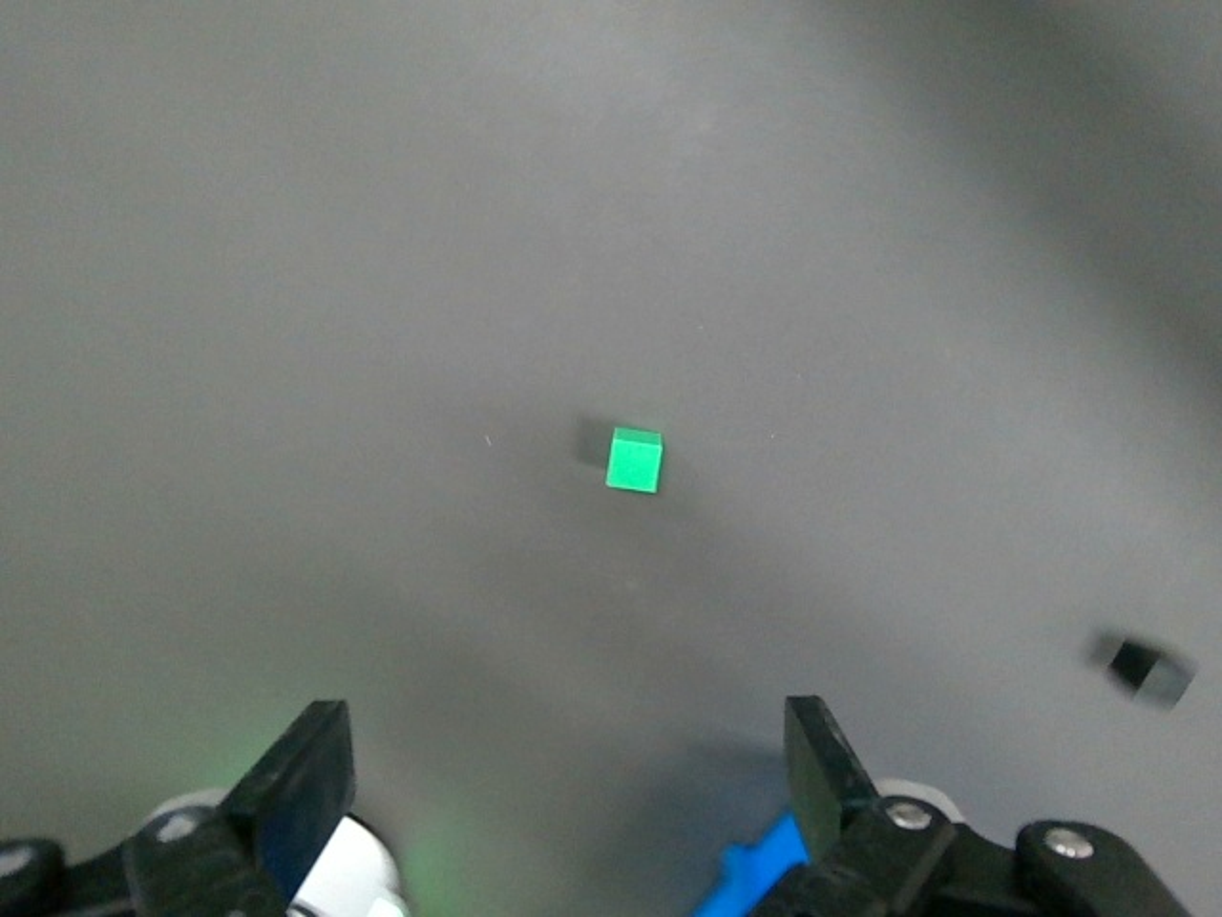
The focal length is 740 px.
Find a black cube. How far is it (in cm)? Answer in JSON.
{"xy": [1148, 671], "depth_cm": 57.1}
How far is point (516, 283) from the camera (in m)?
0.528
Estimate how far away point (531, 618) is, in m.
0.607
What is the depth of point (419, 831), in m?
0.676
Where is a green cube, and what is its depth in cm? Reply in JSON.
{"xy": [634, 463], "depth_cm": 53.2}
